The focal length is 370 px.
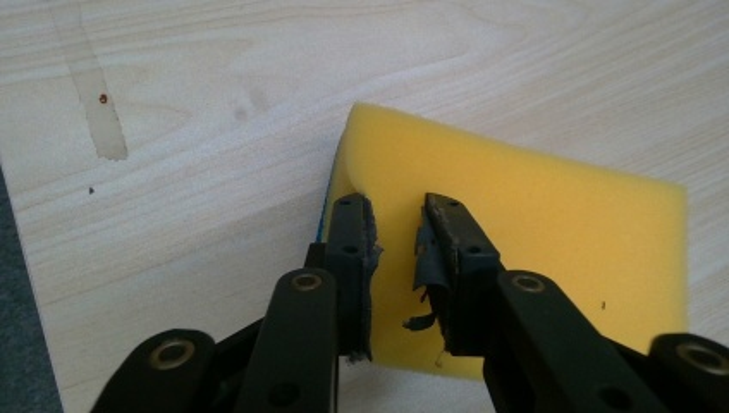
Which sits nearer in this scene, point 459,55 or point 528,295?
point 528,295

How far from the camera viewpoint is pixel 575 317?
0.205 feet

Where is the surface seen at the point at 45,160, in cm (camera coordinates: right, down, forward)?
(-10.7, -1.5, 12.4)

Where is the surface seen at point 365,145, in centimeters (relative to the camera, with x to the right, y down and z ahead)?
(0.0, -1.8, 10.8)

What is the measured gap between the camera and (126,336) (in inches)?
4.63

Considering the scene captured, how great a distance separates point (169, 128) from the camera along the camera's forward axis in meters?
0.133

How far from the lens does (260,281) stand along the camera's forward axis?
12.8 cm

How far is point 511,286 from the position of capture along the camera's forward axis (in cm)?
7.1

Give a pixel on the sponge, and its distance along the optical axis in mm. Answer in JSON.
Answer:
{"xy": [551, 214], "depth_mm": 109}

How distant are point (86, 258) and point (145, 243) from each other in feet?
0.059

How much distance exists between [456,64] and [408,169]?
2.96 inches

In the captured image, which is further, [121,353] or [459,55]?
[459,55]

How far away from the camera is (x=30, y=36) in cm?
13.2

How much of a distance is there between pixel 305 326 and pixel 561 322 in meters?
0.042

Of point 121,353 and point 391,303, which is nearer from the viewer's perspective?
point 391,303

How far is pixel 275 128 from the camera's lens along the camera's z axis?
0.140 m

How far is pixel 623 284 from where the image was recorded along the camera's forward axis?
0.106m

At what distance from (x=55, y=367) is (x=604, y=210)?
173mm
